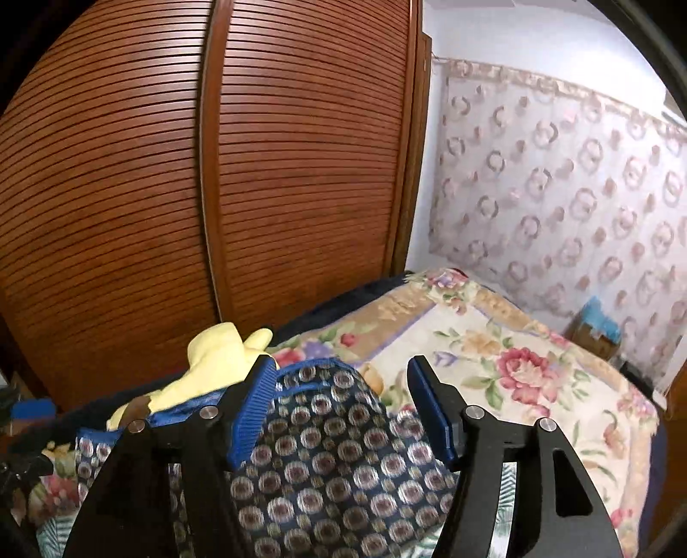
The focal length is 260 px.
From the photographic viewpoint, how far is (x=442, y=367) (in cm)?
71.4

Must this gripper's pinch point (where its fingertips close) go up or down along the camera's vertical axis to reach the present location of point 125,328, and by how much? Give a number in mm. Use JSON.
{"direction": "down", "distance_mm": 49}

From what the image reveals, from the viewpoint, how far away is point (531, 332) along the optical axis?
86.8 cm

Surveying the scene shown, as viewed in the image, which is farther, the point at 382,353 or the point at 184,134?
the point at 382,353

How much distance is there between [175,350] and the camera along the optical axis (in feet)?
2.199

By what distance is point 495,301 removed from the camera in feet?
3.300

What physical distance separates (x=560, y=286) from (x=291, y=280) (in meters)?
1.439

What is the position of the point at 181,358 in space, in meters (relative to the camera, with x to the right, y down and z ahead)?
(-0.484, 0.188, 0.693)

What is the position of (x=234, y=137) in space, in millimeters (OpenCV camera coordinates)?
(-253, -368, 513)

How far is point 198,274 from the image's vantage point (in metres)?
0.639

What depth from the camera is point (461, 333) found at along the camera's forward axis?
0.833 metres

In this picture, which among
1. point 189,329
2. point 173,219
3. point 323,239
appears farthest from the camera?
point 323,239

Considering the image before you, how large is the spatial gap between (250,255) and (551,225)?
1.501m

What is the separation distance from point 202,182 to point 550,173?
5.251 feet

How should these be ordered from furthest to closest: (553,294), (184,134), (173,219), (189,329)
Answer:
(553,294) → (189,329) → (173,219) → (184,134)

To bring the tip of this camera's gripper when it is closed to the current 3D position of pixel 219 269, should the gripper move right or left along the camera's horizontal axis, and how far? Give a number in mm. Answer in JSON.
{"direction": "left", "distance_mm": 320}

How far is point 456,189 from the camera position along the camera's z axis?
5.034 feet

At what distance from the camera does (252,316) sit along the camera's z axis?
78.0cm

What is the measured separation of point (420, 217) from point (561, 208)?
0.992 metres

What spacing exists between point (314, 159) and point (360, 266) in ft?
1.487

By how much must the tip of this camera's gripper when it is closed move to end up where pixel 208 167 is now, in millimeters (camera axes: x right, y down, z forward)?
(-308, -330, 383)

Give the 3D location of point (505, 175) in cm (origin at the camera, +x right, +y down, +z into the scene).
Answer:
(94.1, -70.2, 125.8)

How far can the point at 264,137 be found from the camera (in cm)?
56.2

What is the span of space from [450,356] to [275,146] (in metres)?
0.759

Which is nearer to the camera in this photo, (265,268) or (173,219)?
(173,219)

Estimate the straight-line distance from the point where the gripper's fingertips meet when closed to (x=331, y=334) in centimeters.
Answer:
61.6

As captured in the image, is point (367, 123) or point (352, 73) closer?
point (352, 73)
